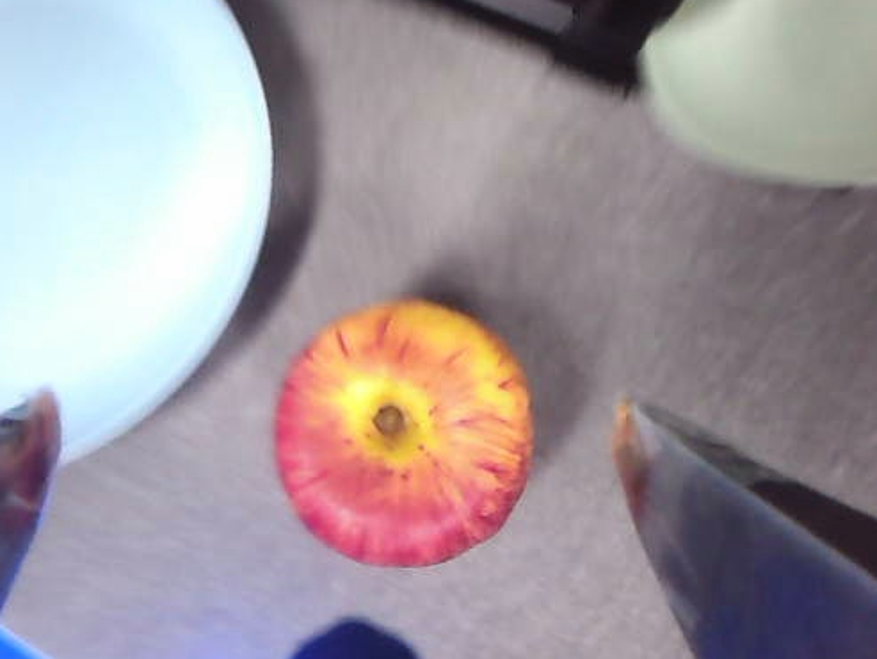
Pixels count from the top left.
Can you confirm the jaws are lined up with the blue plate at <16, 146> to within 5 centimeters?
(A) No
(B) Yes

A

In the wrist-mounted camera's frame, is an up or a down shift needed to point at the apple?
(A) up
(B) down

B

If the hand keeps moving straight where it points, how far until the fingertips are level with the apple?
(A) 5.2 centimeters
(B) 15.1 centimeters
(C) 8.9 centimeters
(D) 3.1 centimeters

A

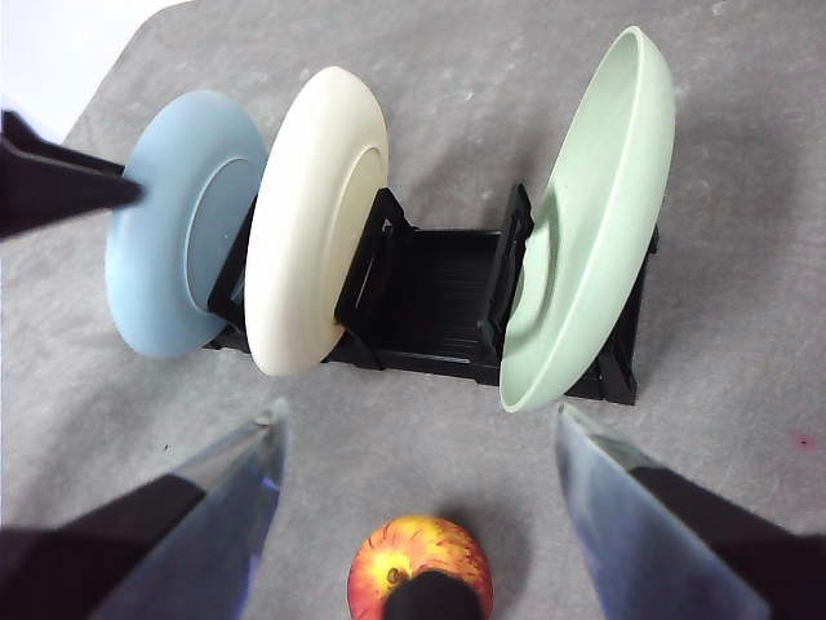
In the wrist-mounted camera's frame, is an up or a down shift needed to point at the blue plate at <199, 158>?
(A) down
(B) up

B

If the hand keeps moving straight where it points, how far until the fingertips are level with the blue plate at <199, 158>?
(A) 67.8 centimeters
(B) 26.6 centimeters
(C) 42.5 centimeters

B

